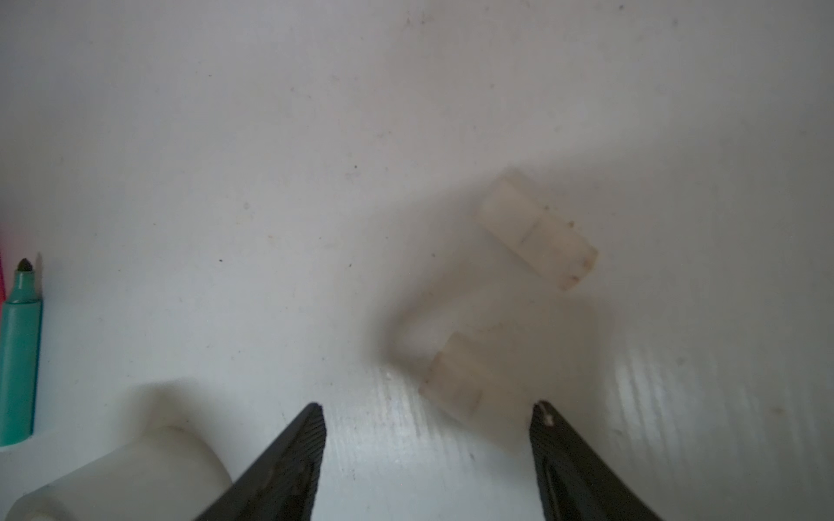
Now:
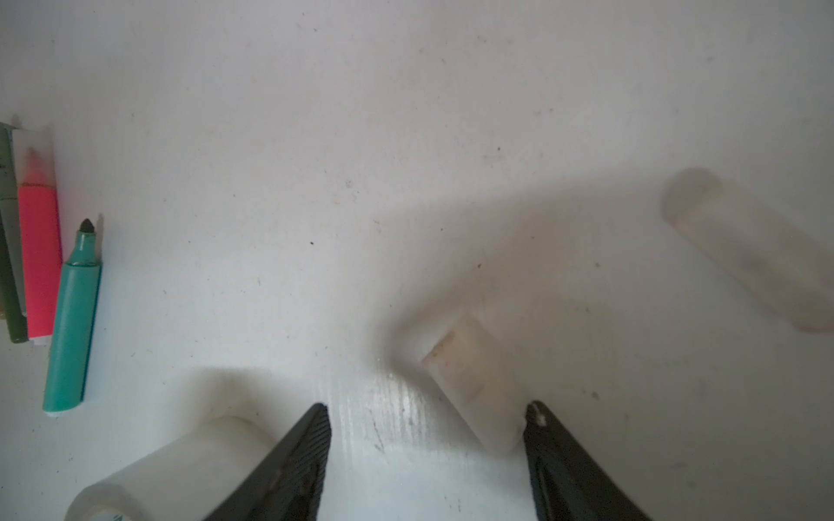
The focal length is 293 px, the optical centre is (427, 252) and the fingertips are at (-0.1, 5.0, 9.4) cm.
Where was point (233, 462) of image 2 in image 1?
[167, 466]
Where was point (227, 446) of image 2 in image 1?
[161, 452]
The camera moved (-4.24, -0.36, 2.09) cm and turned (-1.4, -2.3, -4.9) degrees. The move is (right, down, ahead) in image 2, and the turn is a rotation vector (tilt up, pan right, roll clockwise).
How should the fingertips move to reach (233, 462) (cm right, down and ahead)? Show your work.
Match in image 1: (167, 466)
Lens distortion: small
Without the rotation = (167, 466) rotated by (1.4, 2.3, 4.9) degrees = (175, 427)
Shift in x = 175 - 233 = -58 px
Pixels from centre = 175 - 427 = -252 px
Depth = (focal length * move right - pixels from centre * move ahead) / shift = (293 * (-4.24) - (-252) * 2.09) / (-58) = (-1242.32 - (-526.68)) / (-58) = -715.64 / (-58) = 12.3 cm
Right of the camera ≈ -8.2 cm
Down from the camera ≈ 8.3 cm
Offset = (right, down, depth) - fingertips = (-8.2, 8.3, 12.3) - (-0.1, 5.0, 9.4) = (-8.1, 3.3, 2.9) cm
Between the fingers? no
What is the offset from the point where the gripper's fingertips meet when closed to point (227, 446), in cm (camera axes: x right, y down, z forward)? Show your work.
Match in image 1: (161, 452)
Lens distortion: small
Without the rotation = (161, 452) rotated by (1.4, 2.3, 4.9) degrees = (171, 413)
Shift in x = 171 - 227 = -56 px
Pixels from centre = 171 - 427 = -256 px
Depth = (focal length * move right - pixels from centre * move ahead) / shift = (293 * (-4.24) - (-256) * 2.09) / (-56) = (-1242.32 - (-535.04)) / (-56) = -707.28 / (-56) = 12.6 cm
Right of the camera ≈ -8.6 cm
Down from the camera ≈ 7.8 cm
Offset = (right, down, depth) - fingertips = (-8.6, 7.8, 12.6) - (-0.1, 5.0, 9.4) = (-8.5, 2.8, 3.2) cm
Between the fingers? no
